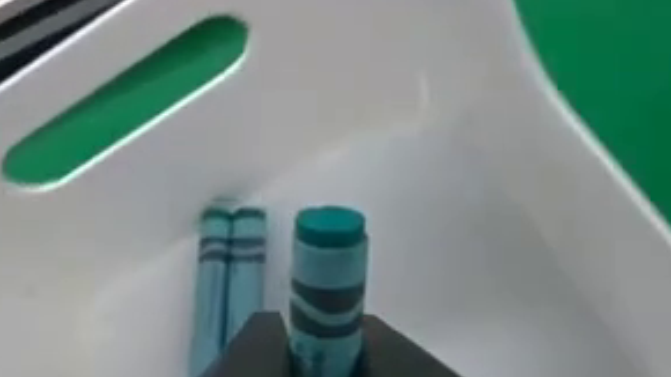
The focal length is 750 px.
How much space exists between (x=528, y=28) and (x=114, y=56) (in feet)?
0.380

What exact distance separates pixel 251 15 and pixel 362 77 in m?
0.038

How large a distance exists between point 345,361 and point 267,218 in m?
0.102

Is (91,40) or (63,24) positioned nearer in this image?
(91,40)

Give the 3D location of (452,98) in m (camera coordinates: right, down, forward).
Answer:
(0.027, -0.022, 0.186)

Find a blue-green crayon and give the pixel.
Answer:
(327,267)

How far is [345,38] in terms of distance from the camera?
163 mm

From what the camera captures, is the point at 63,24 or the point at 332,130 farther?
the point at 63,24

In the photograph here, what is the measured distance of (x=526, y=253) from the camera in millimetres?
182

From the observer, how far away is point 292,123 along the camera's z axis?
0.179 m

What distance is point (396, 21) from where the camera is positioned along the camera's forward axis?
0.534 feet

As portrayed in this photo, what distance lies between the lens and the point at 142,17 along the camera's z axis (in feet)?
0.438

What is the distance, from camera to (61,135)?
21.9 centimetres

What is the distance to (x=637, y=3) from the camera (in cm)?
20.2

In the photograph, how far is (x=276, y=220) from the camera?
18.9 centimetres

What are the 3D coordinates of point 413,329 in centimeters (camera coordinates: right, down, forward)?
(1.8, 3.4, 18.0)

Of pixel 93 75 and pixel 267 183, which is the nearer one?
pixel 93 75
